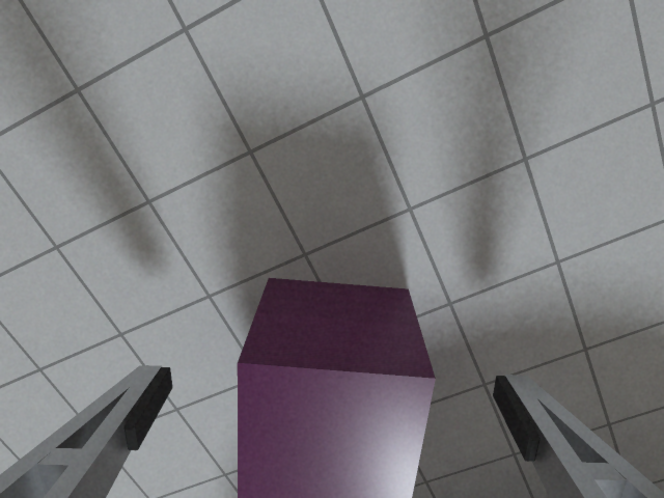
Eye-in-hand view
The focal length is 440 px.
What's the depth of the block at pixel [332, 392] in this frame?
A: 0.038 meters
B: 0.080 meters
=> B
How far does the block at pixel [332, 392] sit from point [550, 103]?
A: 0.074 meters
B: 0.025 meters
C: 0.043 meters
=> A
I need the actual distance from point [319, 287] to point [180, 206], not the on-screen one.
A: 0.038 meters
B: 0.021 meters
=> A
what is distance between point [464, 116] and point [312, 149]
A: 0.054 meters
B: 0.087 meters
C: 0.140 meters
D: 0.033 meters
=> D
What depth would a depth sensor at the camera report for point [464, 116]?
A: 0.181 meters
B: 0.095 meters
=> B
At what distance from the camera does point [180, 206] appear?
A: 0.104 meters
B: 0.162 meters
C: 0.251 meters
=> A
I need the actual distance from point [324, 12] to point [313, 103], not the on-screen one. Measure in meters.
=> 0.017 meters.
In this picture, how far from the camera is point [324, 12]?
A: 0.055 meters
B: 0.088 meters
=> B
